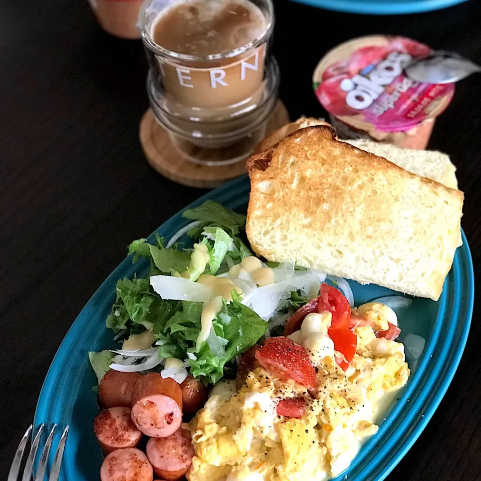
### Please compare the toasted bread slice at (351, 213) and the yogurt cup at (380, 91) and say which is nearer to the camera. Format: JSON
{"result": "toasted bread slice"}

### dist the yogurt cup at (380, 91) to the toasted bread slice at (351, 213), in centimetres? Format: JSON
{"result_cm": 9}

### I'm trying to figure out if the wooden coaster or the browned sausage at (157, 405) is closer to the camera. Which? Format: JSON
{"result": "browned sausage"}

### From the camera's point of view, is the surface at (9, 4) or the surface at (424, 277) farther away? Format: JSON
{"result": "surface at (9, 4)"}

### From the camera's point of view, is the surface at (358, 158) more than 80 centimeters away? Format: JSON
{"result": false}

### How far away does the surface at (48, 391) sit from the point where this was shot, in centimetres? Format: JSON
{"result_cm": 34}

### For the log: distance between the browned sausage at (157, 405) and the wooden coaster at (187, 167), in centimetres? Format: JSON
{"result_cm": 16}

